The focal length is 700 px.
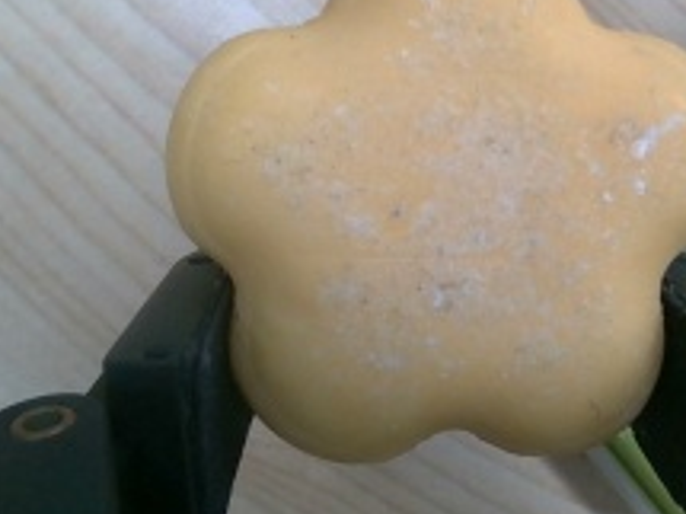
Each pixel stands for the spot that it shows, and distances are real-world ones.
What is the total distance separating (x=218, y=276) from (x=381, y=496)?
0.107m

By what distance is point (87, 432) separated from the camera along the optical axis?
0.221ft

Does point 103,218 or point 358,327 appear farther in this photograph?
point 103,218

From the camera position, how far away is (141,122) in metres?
0.162

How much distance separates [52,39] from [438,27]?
0.393 feet

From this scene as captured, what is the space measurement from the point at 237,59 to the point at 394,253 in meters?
0.025

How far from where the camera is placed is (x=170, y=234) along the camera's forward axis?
0.536 ft

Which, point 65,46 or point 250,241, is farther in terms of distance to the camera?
point 65,46

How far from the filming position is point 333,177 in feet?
0.228

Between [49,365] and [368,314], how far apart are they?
11.3cm

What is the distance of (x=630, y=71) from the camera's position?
7.0 cm

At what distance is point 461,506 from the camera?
17.4 centimetres

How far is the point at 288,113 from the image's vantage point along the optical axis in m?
0.069

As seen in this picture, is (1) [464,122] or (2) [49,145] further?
(2) [49,145]

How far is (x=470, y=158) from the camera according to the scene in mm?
70

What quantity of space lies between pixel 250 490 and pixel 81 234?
0.071 m

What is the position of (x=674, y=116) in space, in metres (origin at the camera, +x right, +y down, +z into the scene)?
(0.034, -0.015, 0.069)

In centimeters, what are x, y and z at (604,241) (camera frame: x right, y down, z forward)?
(2.8, -0.2, 7.1)

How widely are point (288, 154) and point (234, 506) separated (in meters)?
0.121

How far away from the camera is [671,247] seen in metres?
0.074

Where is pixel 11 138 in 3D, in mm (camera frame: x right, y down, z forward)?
(-73, -26, 159)
